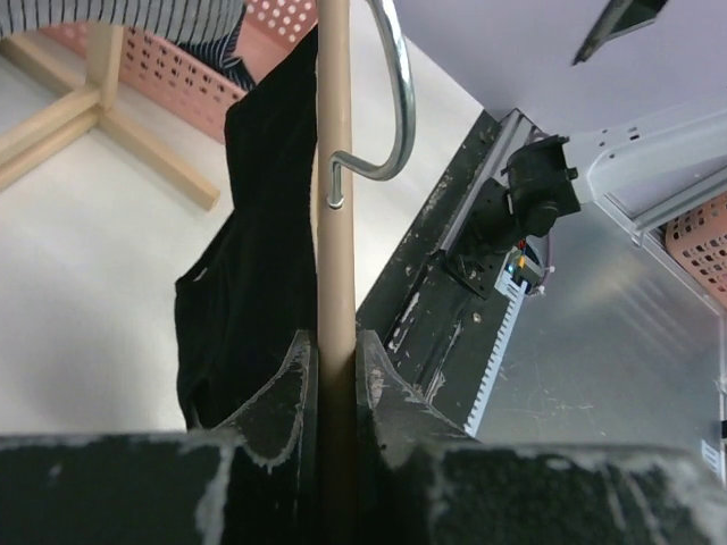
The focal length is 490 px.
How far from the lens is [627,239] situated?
83.2 centimetres

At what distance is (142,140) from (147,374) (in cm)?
21.5

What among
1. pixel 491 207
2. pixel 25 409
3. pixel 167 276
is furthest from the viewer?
pixel 491 207

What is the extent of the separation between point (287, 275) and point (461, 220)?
0.47 metres

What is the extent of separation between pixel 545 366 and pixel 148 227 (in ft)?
1.55

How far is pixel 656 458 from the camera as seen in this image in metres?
0.04

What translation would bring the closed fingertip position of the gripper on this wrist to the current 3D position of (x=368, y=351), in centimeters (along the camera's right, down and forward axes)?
(0.8, 0.0, -3.0)

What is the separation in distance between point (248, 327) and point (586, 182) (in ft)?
1.39

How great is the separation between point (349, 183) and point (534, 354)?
0.52 meters

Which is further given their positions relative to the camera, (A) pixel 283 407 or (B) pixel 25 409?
(B) pixel 25 409

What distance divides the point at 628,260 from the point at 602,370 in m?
0.24

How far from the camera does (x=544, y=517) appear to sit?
0.03 m

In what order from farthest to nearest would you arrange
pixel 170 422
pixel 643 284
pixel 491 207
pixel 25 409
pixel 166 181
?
pixel 643 284 → pixel 491 207 → pixel 166 181 → pixel 170 422 → pixel 25 409

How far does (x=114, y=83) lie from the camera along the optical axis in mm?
415

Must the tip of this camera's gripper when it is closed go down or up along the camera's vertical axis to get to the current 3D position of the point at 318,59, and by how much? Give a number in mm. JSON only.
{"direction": "up", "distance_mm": 85}

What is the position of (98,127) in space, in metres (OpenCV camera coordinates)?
(-0.247, -0.135, 0.446)

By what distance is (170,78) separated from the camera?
0.46 meters

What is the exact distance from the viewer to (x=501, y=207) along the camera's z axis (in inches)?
23.47

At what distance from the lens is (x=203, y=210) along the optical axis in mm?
466

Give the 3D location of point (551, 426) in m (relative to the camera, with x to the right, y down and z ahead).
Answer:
(0.213, 0.175, 0.563)

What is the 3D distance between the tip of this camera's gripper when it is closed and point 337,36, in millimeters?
92

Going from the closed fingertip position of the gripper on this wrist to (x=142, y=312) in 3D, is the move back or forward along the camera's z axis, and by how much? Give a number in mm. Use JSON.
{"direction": "forward", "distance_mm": 248}

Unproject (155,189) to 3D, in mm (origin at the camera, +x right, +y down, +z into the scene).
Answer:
(-195, -78, 450)

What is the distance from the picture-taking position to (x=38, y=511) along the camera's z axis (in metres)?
0.03

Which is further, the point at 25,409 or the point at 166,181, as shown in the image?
the point at 166,181

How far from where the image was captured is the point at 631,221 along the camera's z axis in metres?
0.85

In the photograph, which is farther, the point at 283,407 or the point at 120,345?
the point at 120,345
